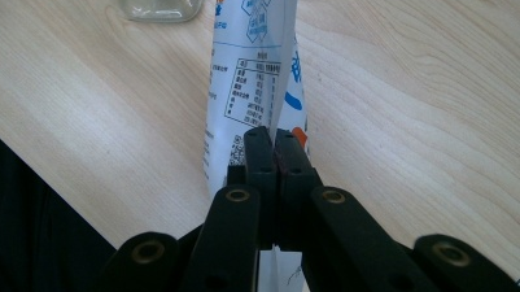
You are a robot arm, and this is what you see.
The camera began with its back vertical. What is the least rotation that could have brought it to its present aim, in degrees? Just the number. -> 86
